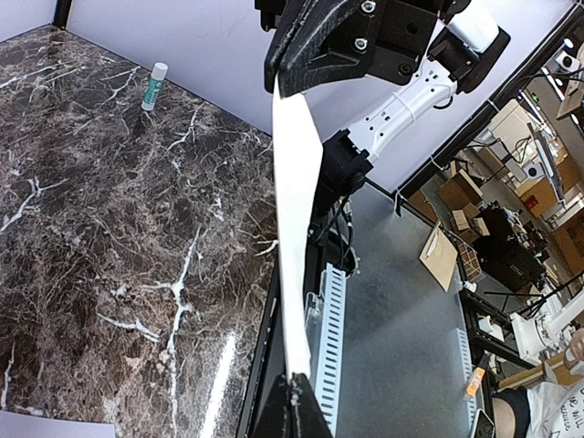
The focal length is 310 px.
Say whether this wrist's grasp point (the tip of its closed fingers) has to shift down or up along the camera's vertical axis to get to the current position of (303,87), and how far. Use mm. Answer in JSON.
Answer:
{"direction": "up", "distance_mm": 106}

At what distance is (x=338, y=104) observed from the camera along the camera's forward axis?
2.179 feet

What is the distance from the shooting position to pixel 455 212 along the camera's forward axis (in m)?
3.231

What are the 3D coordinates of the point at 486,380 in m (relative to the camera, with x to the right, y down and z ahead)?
(0.461, 0.365, 0.545)

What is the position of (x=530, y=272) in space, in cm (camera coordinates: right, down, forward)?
(286.6, 60.5, 283.3)

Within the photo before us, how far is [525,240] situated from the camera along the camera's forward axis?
279.8 cm

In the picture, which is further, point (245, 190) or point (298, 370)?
point (245, 190)

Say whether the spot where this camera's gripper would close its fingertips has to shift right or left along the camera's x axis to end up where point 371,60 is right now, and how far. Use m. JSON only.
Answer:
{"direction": "right", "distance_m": 0.044}

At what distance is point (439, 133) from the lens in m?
0.656

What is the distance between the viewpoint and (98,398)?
0.225 metres

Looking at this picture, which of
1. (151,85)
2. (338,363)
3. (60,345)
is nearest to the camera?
(60,345)

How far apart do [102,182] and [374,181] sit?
625 mm

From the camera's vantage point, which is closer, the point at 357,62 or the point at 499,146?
the point at 357,62

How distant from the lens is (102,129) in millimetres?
421

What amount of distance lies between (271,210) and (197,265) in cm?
17.8

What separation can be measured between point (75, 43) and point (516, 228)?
3959mm

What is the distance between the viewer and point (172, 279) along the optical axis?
34.8 cm

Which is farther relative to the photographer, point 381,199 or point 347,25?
point 381,199

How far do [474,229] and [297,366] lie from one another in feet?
11.816

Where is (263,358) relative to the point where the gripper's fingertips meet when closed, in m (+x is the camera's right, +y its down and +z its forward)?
(-0.028, 0.109, 0.255)

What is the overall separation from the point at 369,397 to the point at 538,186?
5.879 meters

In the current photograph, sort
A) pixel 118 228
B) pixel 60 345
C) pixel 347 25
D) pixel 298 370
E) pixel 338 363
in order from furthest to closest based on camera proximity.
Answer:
pixel 338 363, pixel 118 228, pixel 60 345, pixel 347 25, pixel 298 370

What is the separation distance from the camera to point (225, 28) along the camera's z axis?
22.60 inches

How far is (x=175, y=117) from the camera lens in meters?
0.532

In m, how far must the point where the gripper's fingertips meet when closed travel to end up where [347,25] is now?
0.155

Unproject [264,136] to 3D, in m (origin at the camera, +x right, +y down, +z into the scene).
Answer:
(-0.043, -0.178, 0.649)
